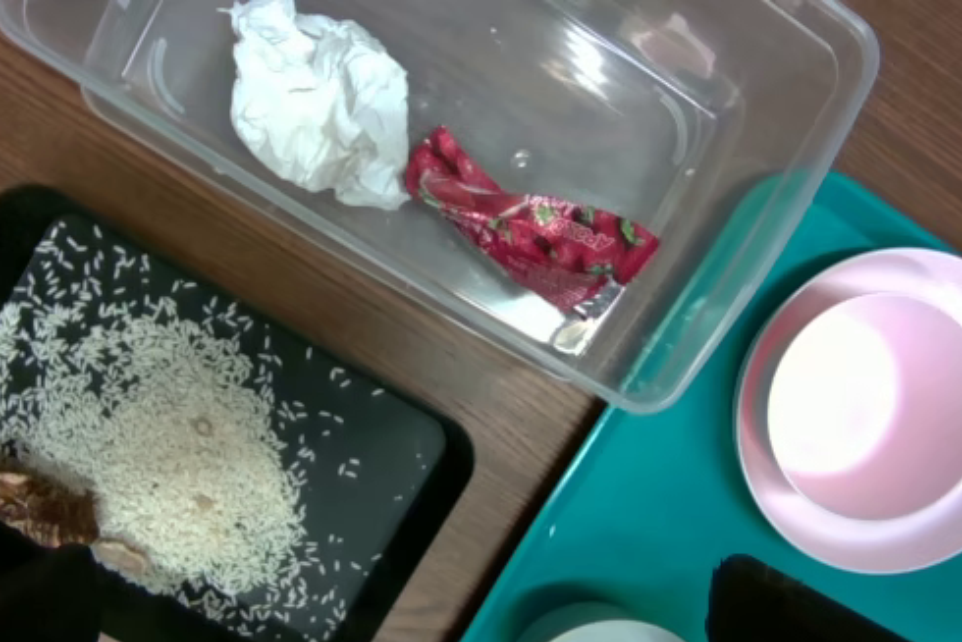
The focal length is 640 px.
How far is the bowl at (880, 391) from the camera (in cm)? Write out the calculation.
Actual size ≈ 12.7 cm
Opposite edges: (879, 295), (879, 519)
Size in pixels = 519 - 295 = 224 px
Depth = focal length * actual size / size in pixels = 640 * 12.7 / 224 = 36.3 cm
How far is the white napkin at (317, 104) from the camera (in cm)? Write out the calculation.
Actual size ≈ 8.5 cm
Opposite edges: (231, 107), (406, 102)
Size in pixels = sqrt((406 - 231)^2 + (107 - 102)^2) = 175 px
Depth = focal length * actual size / size in pixels = 640 * 8.5 / 175 = 31.1 cm
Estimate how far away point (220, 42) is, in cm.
33.5
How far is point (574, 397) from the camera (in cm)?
36.8
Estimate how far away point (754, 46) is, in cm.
29.5
